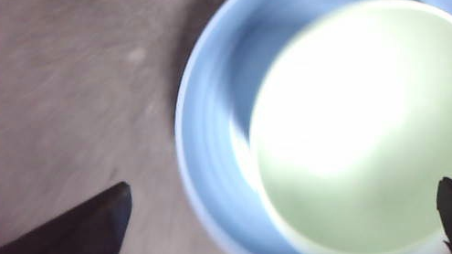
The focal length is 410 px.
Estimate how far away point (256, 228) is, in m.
0.245
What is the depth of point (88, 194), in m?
0.235
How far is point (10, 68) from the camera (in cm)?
21.9
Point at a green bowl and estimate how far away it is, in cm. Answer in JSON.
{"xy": [385, 100], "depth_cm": 26.2}
